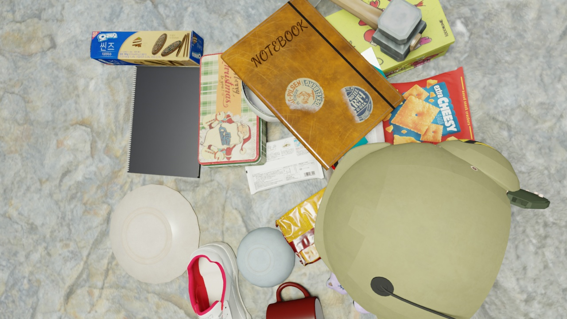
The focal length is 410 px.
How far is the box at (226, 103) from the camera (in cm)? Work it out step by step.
Opposite edges: (219, 53), (218, 166)
Actual size ≈ 19.9 cm
Apparent size = √((219 − 218)² + (166 − 53)²) = 113 px
Depth = focal length × actual size ÷ apparent size = 410 × 19.9 ÷ 113 = 72.2 cm
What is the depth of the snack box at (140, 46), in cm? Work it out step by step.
Opposite edges: (90, 48), (203, 48)
Actual size ≈ 21.2 cm
Apparent size = 203 − 90 = 113 px
Depth = focal length × actual size ÷ apparent size = 410 × 21.2 ÷ 113 = 76.9 cm
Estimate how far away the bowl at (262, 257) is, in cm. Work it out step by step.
Opposite edges: (265, 227), (265, 287)
Actual size ≈ 10.5 cm
Apparent size = 287 − 227 = 60 px
Depth = focal length × actual size ÷ apparent size = 410 × 10.5 ÷ 60 = 71.8 cm
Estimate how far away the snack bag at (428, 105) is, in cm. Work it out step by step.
Opposite edges: (382, 122), (471, 122)
Actual size ≈ 14.5 cm
Apparent size = 471 − 382 = 89 px
Depth = focal length × actual size ÷ apparent size = 410 × 14.5 ÷ 89 = 66.8 cm
